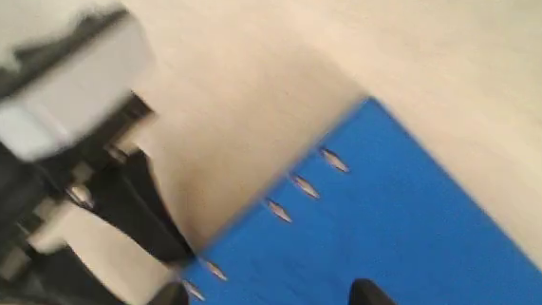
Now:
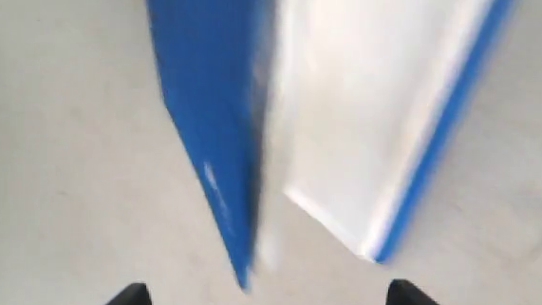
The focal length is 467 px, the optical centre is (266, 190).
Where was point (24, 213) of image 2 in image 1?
out of view
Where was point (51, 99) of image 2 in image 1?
out of view
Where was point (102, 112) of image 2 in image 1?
hidden
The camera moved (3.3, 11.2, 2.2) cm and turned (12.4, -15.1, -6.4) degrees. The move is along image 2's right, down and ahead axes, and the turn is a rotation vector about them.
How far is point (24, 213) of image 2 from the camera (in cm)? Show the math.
Match in image 1: out of view, so can't triangulate
Estimated depth ~ 41.0 cm
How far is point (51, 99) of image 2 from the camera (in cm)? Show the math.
Match in image 1: out of view, so can't triangulate
Estimated depth ~ 41.1 cm
